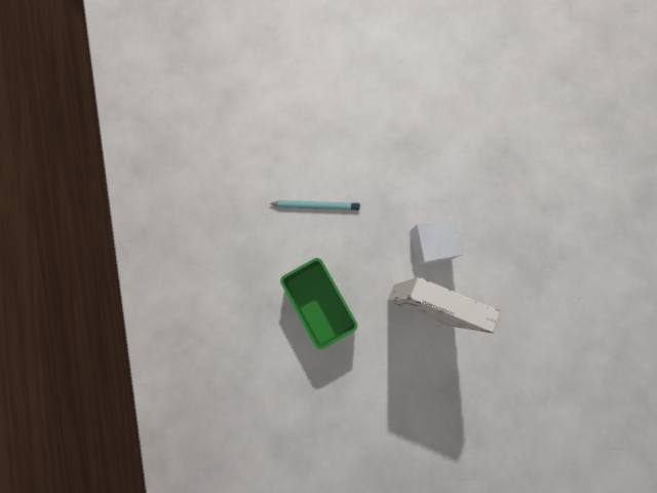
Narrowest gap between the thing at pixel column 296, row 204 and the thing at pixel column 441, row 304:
0.094m
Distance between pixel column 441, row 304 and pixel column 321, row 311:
0.167m
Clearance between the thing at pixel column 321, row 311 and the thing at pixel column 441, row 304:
0.044m
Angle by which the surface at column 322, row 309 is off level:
0 degrees
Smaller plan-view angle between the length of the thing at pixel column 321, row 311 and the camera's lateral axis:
61 degrees
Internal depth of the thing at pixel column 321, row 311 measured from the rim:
0.045m
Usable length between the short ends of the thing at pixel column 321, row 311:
0.079m
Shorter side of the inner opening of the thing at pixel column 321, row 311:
0.043m
